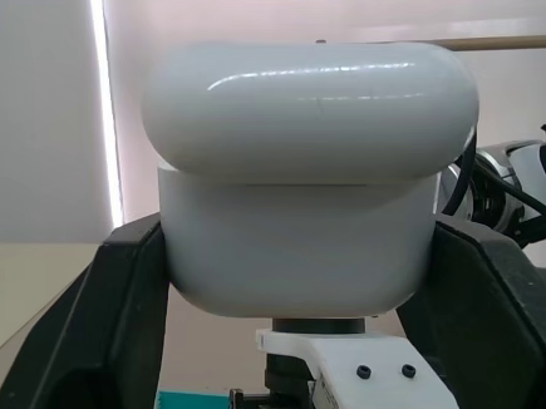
camera-nearest of the surface at 353,388 and the white case located at 301,187 - The white case located at 301,187
sensor-to-surface at 175,171 distance - 3 inches
camera-to-surface at 192,186 distance - 3 inches
the surface at 176,159 distance from lens - 3 inches
the surface at 367,285 distance from viewpoint - 4 inches
